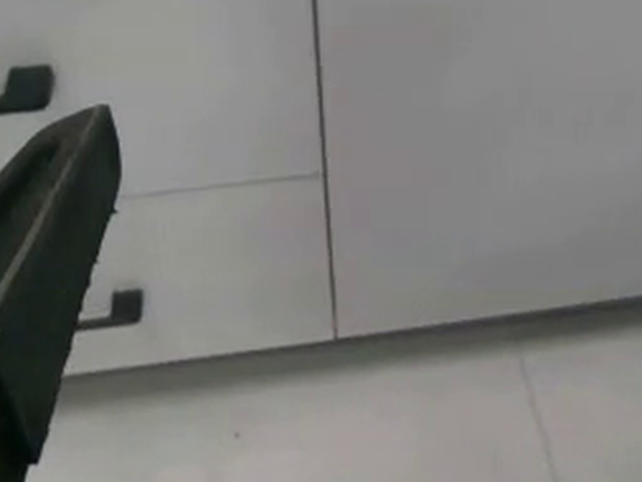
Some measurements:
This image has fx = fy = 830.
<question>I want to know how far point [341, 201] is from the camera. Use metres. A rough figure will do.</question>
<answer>0.55</answer>
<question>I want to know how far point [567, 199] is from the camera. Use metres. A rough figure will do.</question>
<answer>0.58</answer>
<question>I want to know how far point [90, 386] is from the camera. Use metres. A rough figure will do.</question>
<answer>0.80</answer>
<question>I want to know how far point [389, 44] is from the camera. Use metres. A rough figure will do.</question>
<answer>0.43</answer>
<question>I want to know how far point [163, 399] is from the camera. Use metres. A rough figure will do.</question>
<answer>0.80</answer>
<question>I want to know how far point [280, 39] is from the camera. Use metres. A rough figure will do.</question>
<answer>0.42</answer>
